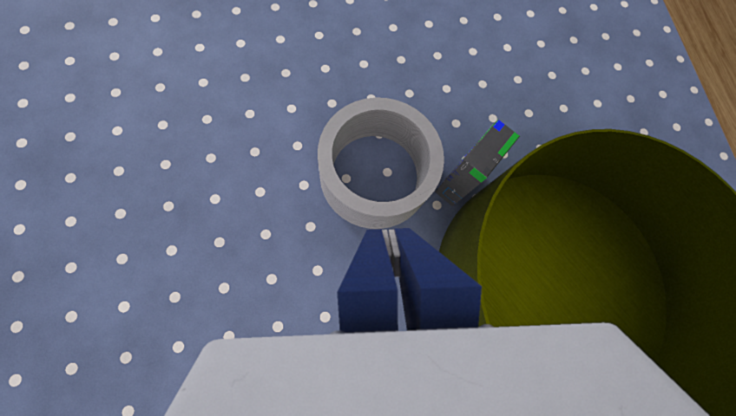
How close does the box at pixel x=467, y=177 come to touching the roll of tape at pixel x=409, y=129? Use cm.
Around 0.7 centimetres.
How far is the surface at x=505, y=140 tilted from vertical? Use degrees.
Around 90°.
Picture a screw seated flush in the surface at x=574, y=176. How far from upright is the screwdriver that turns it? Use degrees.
Around 88°.
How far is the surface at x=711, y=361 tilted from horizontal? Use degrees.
Around 90°.
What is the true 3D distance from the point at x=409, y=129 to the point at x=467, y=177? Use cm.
Around 6.7 centimetres.
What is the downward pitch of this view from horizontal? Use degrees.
Around 75°.
